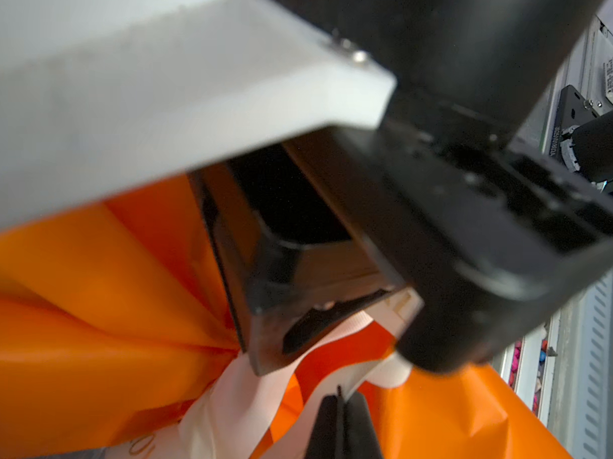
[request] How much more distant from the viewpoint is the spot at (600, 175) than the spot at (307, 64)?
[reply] By about 11.1 inches.
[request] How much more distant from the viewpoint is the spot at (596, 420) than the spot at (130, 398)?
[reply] By about 6.4 inches.
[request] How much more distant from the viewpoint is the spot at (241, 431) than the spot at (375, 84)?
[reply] By about 3.0 inches.
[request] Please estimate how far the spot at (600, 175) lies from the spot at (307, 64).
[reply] My estimate is 16.4 inches.
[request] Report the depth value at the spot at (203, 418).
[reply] Roughly 5.1 inches.
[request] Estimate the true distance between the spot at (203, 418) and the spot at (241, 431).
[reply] Roughly 0.7 inches.
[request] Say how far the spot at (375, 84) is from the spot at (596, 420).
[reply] They're about 15.0 inches apart.
